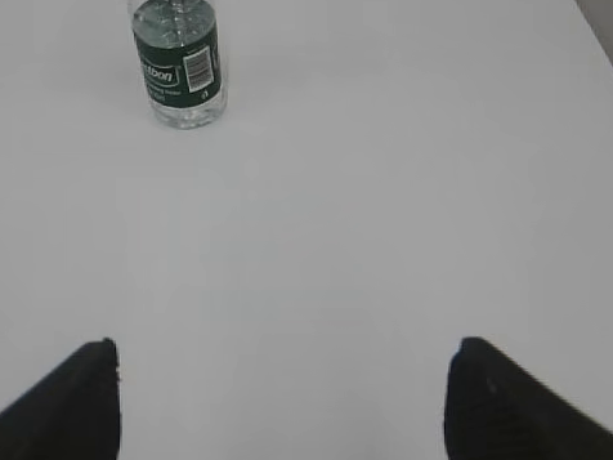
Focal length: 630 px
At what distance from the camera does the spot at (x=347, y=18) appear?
Somewhere near 0.558 m.

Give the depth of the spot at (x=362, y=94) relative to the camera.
Looks like 0.500 m.

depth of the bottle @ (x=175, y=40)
That's 0.417 m.

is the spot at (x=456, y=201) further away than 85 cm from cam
no

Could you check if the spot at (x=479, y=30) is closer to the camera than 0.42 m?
no

